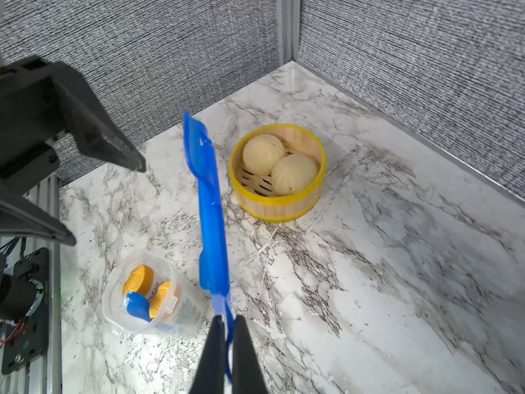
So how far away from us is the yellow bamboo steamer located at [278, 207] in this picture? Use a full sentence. The camera is separated from the yellow bamboo steamer located at [278, 207] by 0.364 metres.
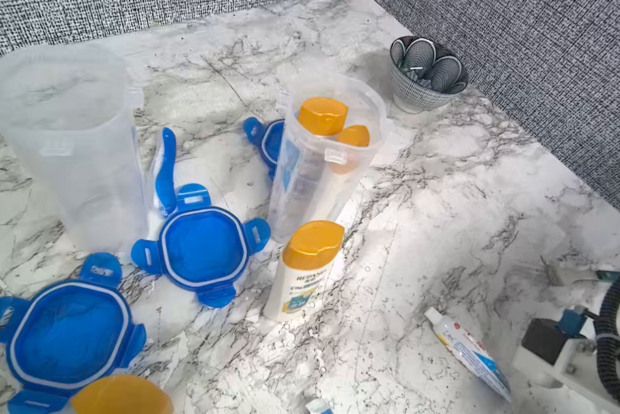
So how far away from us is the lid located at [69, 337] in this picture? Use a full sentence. The camera is separated from the lid located at [69, 337] by 0.261 metres.
